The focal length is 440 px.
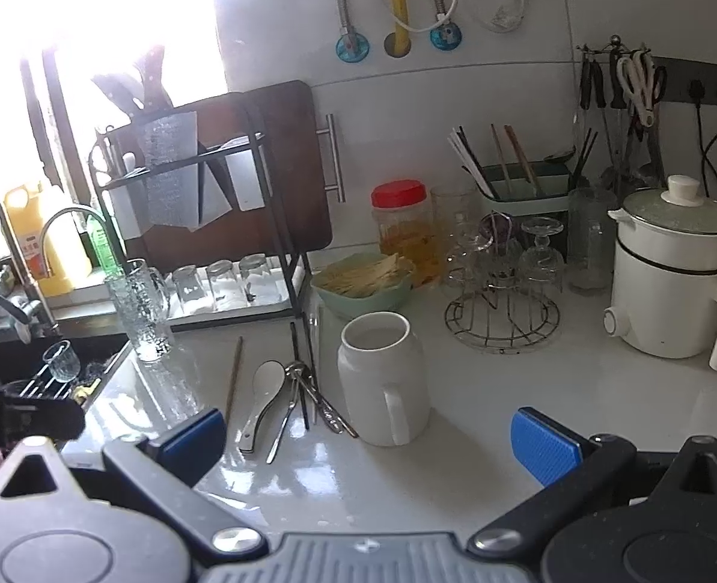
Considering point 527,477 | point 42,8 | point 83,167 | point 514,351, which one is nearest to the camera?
point 527,477

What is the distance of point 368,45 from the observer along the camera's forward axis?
67.9cm

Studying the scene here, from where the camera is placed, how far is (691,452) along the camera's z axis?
0.225 ft

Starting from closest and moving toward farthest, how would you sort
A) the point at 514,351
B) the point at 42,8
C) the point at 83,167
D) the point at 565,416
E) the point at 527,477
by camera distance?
the point at 527,477
the point at 565,416
the point at 514,351
the point at 42,8
the point at 83,167

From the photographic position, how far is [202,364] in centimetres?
67.3

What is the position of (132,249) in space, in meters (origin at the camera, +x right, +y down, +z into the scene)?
(-0.436, -0.082, 0.777)

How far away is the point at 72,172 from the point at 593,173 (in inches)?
47.67

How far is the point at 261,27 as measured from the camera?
0.67 metres

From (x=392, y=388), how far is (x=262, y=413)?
19.8 centimetres

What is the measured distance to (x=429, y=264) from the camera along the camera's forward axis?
0.78m

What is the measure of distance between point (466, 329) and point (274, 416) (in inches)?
11.70

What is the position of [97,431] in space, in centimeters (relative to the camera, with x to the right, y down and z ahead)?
(-39.1, 20.6, 55.5)

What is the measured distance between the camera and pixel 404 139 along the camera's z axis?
0.76 meters

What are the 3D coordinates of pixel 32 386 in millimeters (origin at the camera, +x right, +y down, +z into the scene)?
(-690, 195, 735)

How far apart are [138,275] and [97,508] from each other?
0.69 metres

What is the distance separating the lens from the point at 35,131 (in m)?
0.89

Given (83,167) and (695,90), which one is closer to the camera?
(695,90)

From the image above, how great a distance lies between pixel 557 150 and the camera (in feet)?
2.42

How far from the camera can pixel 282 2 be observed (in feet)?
2.13

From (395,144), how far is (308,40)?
0.25 m

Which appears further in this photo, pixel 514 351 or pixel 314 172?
pixel 314 172

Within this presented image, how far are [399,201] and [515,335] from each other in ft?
0.94

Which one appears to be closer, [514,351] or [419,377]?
[419,377]
